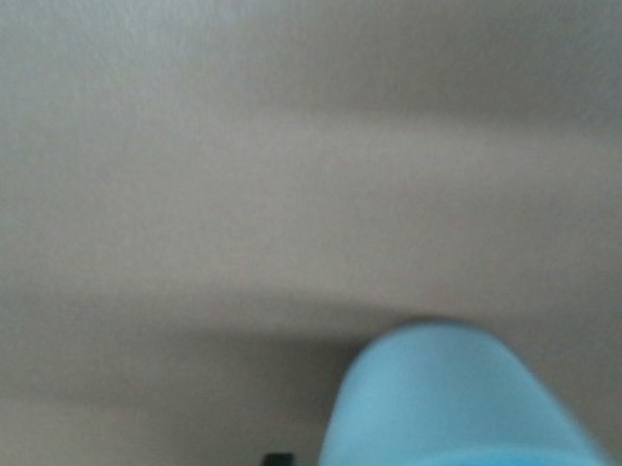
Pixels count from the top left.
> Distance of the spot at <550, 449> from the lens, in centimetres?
14.6cm
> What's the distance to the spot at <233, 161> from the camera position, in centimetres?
18.2cm
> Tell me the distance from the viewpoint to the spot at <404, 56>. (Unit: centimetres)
16.8cm
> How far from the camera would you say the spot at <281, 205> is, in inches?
7.3in
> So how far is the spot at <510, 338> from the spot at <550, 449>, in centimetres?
4.9cm
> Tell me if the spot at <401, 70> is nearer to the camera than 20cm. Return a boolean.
true
